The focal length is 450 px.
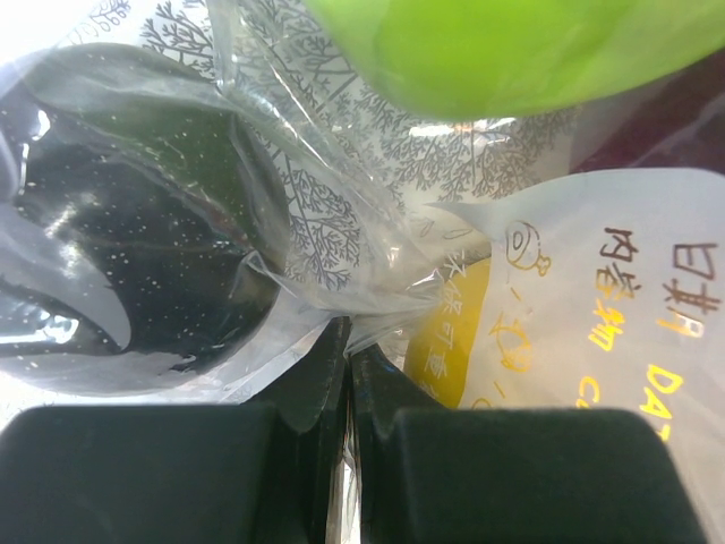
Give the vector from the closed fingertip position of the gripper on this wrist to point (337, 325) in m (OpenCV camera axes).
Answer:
(-0.004, -0.003, -0.013)

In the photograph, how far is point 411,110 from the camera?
11.5 centimetres

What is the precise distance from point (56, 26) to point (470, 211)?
0.11 m

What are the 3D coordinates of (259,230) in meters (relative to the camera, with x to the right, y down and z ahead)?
(-0.027, -0.013, 0.126)

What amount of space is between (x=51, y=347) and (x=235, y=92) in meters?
0.09

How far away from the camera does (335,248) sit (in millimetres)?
132

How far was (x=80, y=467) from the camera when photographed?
0.100 feet

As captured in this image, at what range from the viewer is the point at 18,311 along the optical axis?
4.74 inches

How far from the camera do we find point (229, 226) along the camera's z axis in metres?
0.12

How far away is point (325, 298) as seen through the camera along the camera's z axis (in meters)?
0.14

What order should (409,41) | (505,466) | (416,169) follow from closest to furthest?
(505,466)
(409,41)
(416,169)

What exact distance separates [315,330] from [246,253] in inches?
1.32

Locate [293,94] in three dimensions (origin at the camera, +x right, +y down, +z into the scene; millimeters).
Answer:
(-15, -45, 111)

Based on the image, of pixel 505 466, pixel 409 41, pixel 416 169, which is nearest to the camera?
pixel 505 466

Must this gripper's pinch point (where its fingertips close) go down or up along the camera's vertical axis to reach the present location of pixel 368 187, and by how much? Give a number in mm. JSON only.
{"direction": "up", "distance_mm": 43}

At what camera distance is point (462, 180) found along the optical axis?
12.6 cm

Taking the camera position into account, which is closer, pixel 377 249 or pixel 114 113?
pixel 114 113

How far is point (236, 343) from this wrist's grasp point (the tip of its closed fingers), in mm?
37

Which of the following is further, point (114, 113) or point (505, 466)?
point (114, 113)

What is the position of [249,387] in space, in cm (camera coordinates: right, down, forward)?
(-3.4, 3.6, 14.6)

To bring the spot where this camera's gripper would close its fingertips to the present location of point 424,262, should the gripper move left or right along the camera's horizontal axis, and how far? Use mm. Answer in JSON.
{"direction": "right", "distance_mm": 23}

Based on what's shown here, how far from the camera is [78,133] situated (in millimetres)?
106

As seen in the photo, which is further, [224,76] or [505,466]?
[224,76]

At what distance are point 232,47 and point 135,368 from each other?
94 mm

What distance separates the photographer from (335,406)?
7.8 cm

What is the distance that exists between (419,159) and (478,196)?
2.0 cm

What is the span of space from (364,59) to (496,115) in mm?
37
